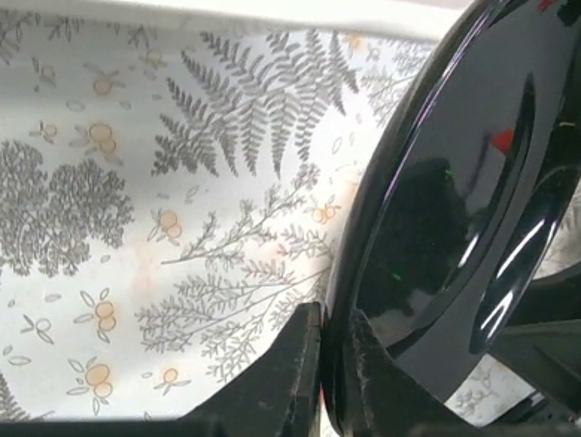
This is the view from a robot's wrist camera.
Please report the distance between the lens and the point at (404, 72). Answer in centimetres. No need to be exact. 43
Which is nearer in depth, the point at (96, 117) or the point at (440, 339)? point at (440, 339)
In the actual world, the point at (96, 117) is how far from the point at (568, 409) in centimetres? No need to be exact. 34
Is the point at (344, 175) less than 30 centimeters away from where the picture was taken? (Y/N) N
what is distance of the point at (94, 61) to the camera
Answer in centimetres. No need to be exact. 31
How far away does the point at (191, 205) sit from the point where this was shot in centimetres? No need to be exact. 35
